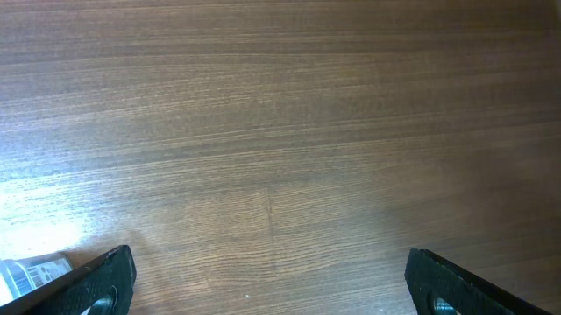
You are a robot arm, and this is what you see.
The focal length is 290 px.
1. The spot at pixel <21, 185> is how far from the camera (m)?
0.300
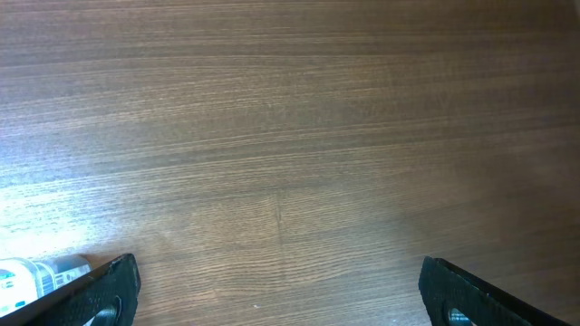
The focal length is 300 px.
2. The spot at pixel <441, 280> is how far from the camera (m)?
0.083
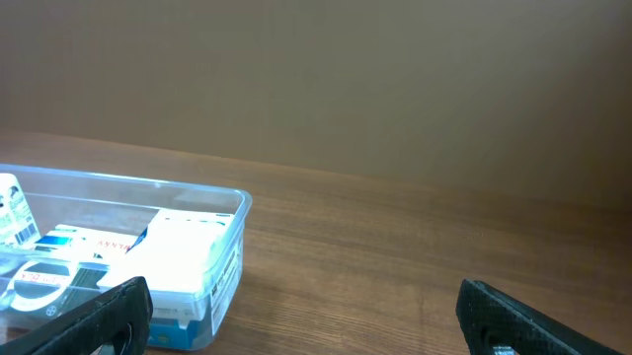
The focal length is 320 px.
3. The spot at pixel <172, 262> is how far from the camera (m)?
0.265
